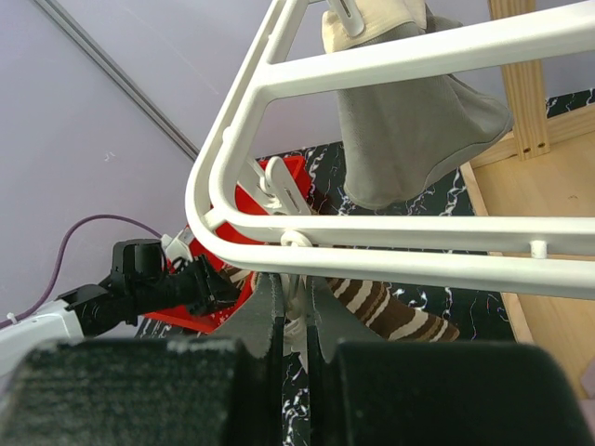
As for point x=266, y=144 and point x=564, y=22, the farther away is point x=266, y=144.
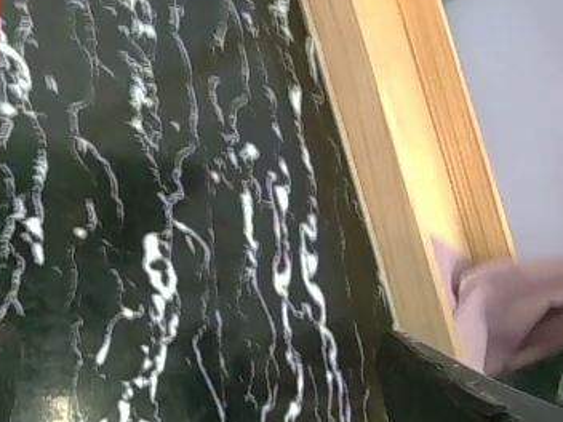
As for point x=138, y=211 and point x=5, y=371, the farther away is point x=138, y=211.
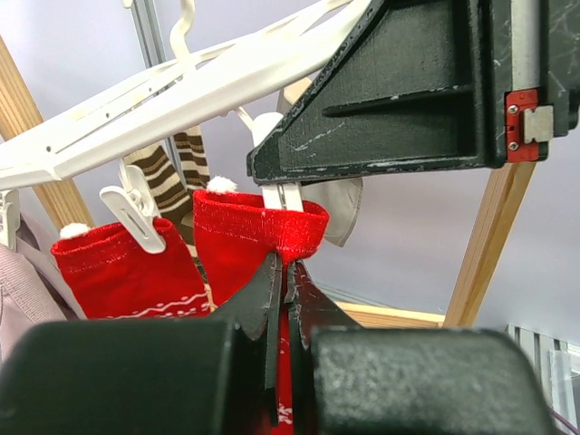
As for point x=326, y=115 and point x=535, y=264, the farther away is point x=535, y=264.
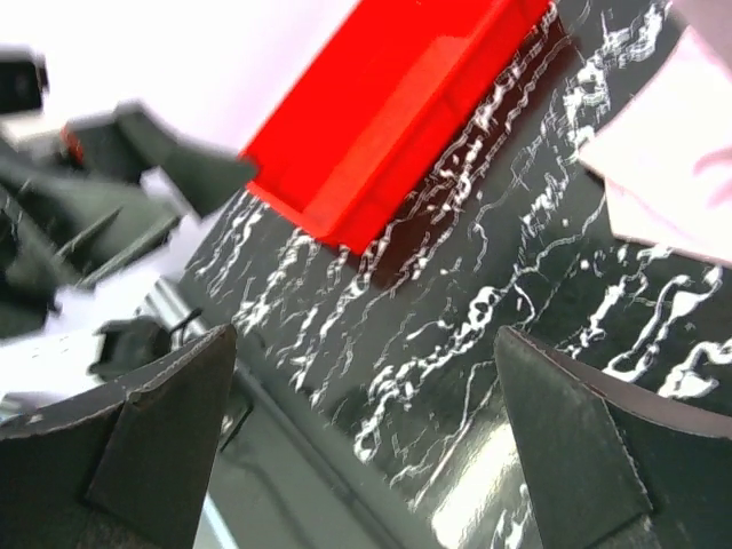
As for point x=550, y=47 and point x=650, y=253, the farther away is point x=550, y=47.
